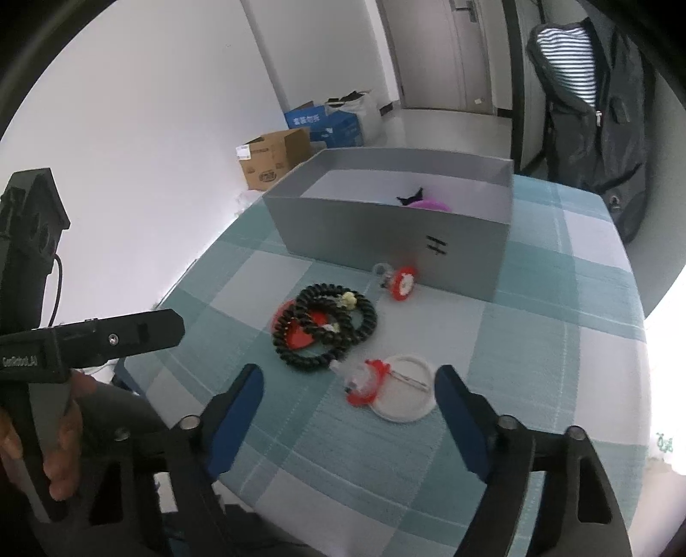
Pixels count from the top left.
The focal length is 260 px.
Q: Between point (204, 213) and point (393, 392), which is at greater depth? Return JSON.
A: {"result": "point (204, 213)"}
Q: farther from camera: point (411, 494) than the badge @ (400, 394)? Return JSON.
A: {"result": false}
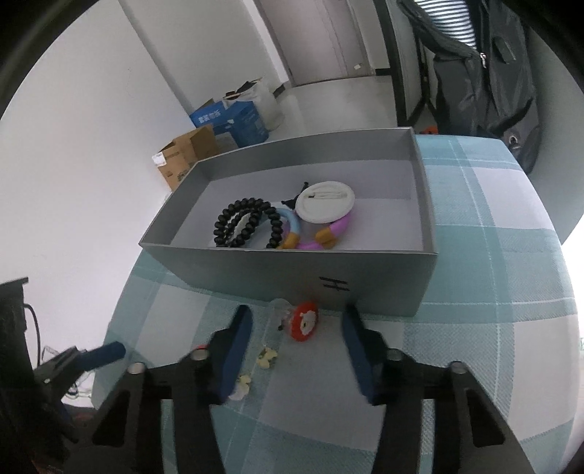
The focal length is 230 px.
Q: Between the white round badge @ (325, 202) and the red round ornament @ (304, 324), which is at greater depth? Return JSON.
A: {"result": "white round badge"}
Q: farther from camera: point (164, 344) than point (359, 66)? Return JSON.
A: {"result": false}
